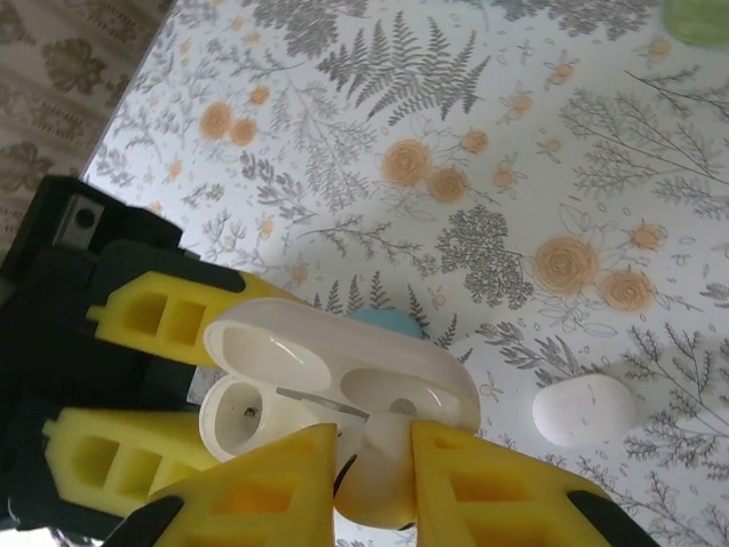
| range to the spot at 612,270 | 30.0 centimeters |
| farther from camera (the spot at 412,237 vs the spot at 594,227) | The spot at 412,237 |
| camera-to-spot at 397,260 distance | 36.1 centimeters |
